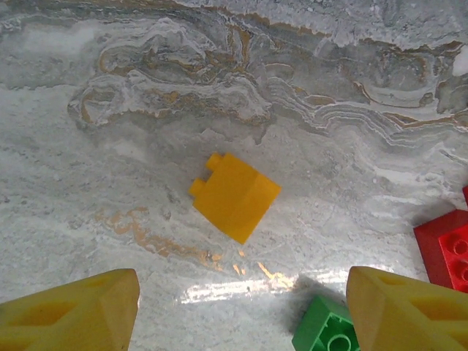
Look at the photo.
The yellow lego seen at (236, 197) sits 2 inches from the gripper's fingertips.
